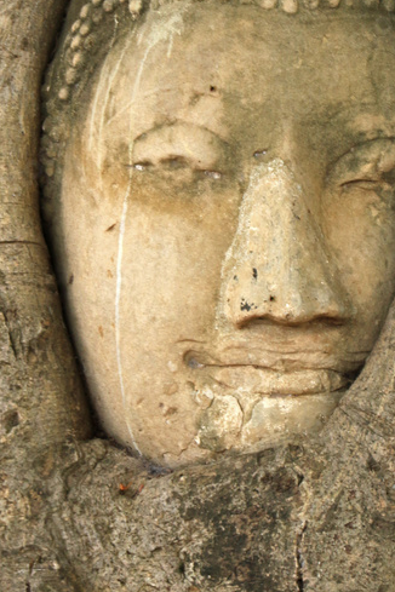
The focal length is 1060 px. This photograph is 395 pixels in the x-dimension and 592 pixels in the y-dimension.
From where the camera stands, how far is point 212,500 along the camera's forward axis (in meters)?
2.10

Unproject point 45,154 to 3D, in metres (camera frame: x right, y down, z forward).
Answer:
(-0.35, -0.33, 2.46)

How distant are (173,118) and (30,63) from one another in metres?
0.43

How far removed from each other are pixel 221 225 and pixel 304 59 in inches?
15.3

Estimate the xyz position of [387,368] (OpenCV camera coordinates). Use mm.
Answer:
(377, 145, 2102)

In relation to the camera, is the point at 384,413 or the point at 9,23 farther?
the point at 9,23

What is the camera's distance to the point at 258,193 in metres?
2.17

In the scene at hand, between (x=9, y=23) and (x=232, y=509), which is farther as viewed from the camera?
(x=9, y=23)

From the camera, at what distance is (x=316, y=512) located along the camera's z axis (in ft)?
6.63

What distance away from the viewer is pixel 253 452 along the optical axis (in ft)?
7.09

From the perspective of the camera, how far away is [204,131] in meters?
2.20

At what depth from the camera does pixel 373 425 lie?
6.78ft

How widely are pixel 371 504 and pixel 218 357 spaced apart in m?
0.45

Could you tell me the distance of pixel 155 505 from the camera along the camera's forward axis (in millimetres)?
2147

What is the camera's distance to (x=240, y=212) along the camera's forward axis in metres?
2.19

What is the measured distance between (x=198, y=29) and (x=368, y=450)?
0.94m

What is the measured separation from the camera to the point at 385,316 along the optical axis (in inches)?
88.9

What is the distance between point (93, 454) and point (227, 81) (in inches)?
32.9

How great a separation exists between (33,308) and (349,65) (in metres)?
0.86

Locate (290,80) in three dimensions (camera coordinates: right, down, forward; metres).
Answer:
(0.19, -0.45, 2.19)
